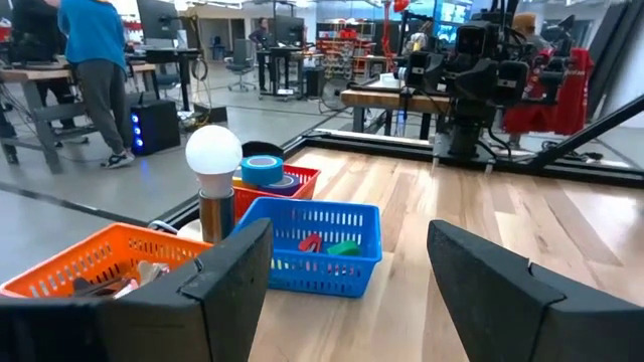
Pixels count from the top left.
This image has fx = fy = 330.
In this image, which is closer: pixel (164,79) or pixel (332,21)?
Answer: pixel (164,79)
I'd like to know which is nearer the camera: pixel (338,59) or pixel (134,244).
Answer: pixel (134,244)
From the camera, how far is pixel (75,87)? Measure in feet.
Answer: 8.9
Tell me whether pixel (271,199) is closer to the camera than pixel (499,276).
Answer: no
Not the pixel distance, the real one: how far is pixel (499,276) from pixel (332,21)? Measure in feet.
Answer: 15.1
